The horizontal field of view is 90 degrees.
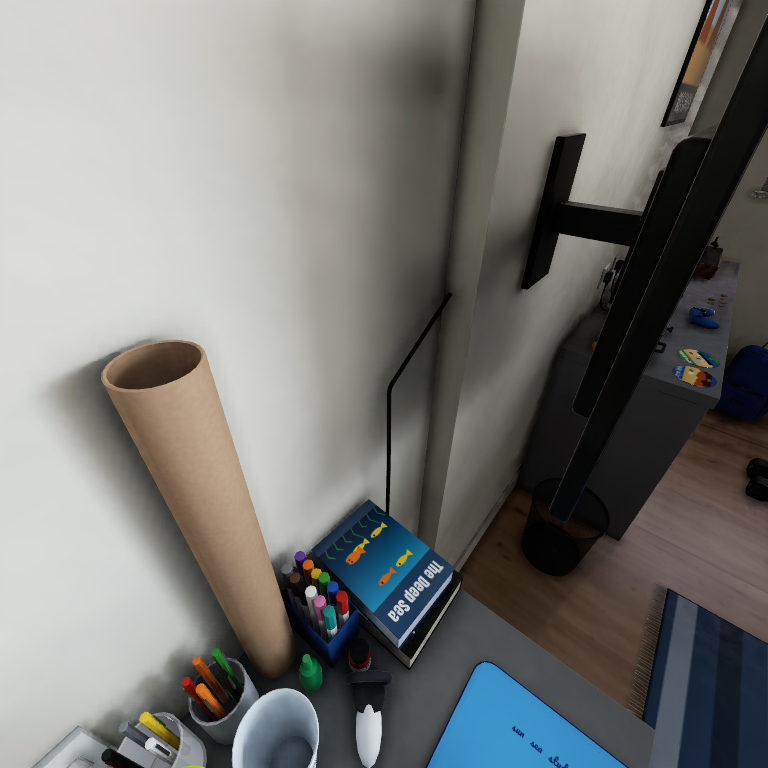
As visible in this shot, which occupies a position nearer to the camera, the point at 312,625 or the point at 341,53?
the point at 341,53

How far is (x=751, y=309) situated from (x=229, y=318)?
2.898 m

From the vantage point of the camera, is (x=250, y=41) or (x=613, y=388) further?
(x=613, y=388)

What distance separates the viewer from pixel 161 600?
412 millimetres

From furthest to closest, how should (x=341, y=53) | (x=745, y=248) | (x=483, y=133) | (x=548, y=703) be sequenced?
(x=745, y=248)
(x=548, y=703)
(x=483, y=133)
(x=341, y=53)

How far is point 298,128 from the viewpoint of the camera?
1.077 feet

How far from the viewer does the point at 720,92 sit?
1.874 meters

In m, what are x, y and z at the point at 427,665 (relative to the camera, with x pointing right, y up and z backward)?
(0.065, -0.419, -0.571)

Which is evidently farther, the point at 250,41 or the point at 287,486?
the point at 287,486

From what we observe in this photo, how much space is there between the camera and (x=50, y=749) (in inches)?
14.64

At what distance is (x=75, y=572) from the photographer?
32.3 cm

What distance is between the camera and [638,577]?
146.5 cm

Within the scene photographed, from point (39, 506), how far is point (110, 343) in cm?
13.1

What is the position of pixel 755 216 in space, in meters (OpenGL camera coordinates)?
(1.930, 0.870, -1.994)

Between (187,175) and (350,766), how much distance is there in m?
0.672

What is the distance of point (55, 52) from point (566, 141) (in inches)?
26.47

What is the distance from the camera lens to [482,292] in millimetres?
631

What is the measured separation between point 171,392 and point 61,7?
0.686 ft

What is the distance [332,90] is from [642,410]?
1351 mm

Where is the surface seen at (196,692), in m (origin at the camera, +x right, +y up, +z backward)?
(-0.200, -0.329, -0.410)

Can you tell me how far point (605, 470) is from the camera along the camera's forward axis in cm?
146.9

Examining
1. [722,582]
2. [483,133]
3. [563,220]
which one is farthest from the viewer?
[722,582]

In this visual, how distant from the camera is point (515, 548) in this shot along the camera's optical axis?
1.554 metres
